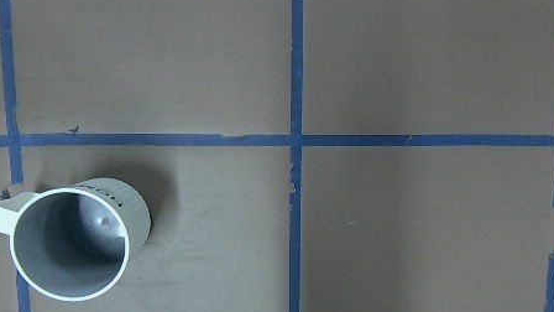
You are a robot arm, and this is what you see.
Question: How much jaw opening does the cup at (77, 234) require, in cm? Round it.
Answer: Somewhere near 11 centimeters.

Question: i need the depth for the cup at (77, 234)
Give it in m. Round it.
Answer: Approximately 0.50 meters.

